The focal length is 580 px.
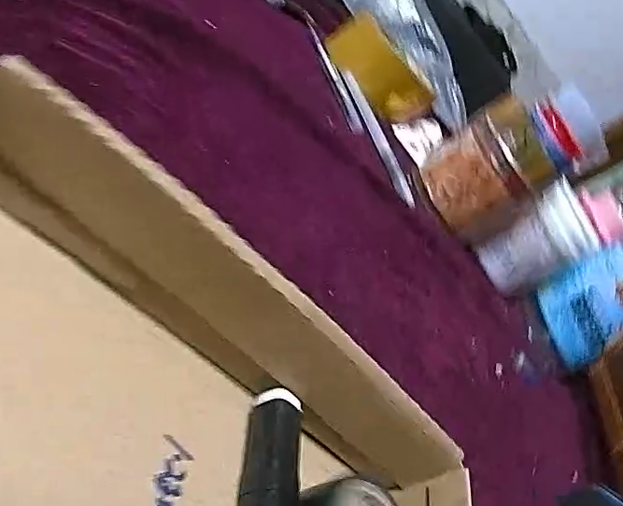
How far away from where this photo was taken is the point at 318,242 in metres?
0.275

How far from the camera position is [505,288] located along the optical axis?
1.668 feet

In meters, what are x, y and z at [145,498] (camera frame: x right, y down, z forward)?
(-0.040, 0.058, 0.124)

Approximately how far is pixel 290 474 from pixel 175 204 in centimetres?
7.9

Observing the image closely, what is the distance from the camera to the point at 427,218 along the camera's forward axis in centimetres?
43.0

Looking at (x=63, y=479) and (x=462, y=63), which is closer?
(x=63, y=479)

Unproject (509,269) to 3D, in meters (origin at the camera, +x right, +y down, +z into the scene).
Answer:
(0.178, 0.008, 0.498)

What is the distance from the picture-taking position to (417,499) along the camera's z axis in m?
0.187

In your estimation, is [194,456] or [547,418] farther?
[547,418]

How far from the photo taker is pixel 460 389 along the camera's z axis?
1.067 feet

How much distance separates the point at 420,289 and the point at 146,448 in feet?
0.809

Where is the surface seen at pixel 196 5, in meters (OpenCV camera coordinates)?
(-0.064, -0.155, 0.324)

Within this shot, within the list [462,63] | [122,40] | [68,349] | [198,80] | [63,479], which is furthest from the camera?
[462,63]

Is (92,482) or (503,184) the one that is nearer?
(92,482)

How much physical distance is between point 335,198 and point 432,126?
0.288 m

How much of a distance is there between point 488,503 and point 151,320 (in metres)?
0.226

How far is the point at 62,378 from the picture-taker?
12.5cm

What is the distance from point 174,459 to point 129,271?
52 mm

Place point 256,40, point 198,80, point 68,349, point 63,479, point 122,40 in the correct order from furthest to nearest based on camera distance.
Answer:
point 256,40, point 198,80, point 122,40, point 68,349, point 63,479

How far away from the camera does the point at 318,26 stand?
502mm

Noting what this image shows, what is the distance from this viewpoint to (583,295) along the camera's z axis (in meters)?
0.500

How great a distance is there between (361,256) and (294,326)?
0.151m

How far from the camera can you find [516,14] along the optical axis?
158.5 cm
